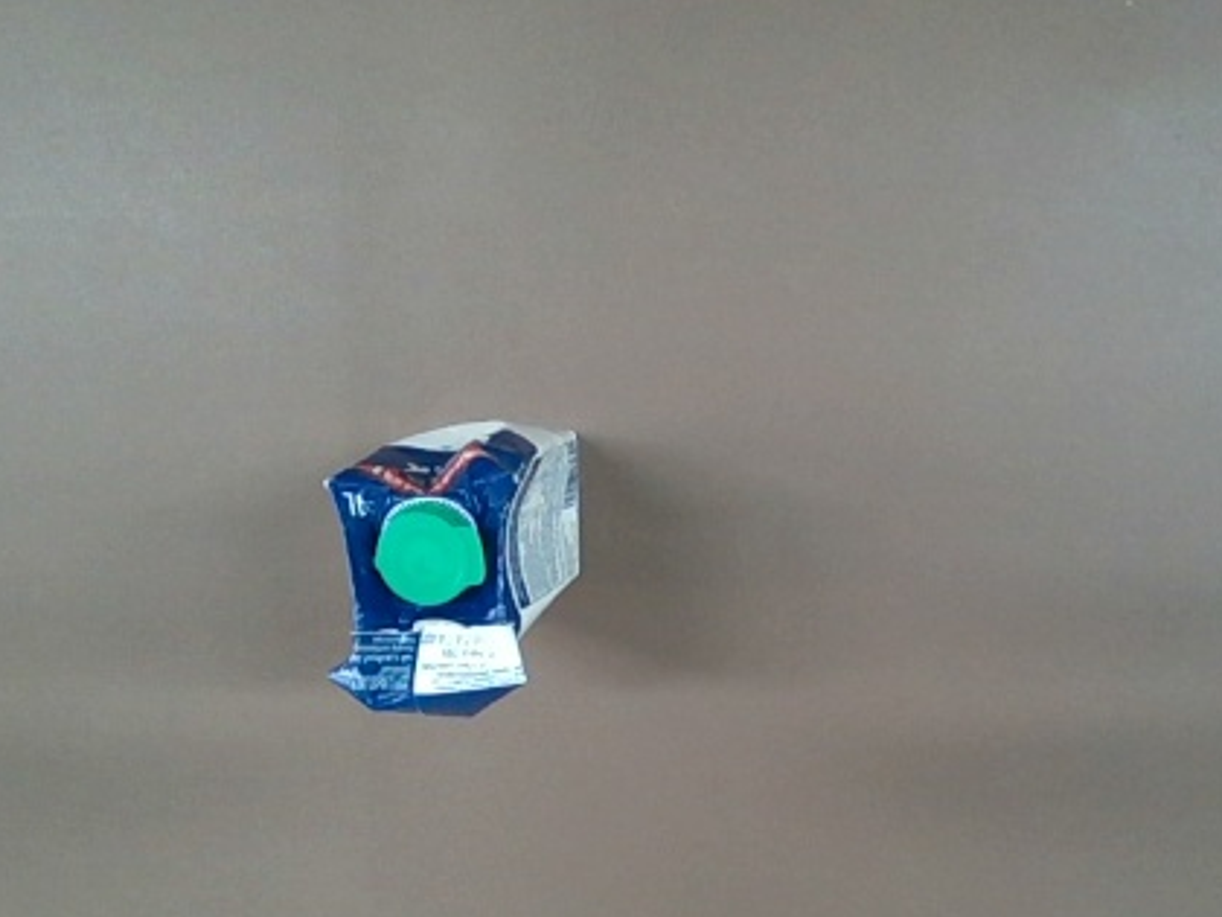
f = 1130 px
For the green cap, the width is 1.4 in.
